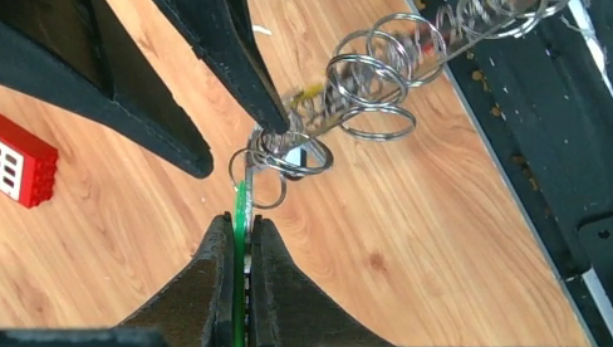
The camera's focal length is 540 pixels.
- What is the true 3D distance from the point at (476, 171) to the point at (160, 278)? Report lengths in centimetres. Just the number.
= 32.4
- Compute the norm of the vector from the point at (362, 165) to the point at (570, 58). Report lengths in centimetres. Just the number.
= 15.3
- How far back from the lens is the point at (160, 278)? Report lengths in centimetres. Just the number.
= 54.1
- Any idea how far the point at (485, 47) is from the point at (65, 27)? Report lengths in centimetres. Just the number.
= 29.5
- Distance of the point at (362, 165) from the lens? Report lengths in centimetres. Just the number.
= 41.8
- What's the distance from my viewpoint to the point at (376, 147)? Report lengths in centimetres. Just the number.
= 41.0
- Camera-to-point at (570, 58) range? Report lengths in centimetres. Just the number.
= 34.4
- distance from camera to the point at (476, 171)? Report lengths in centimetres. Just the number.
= 39.0
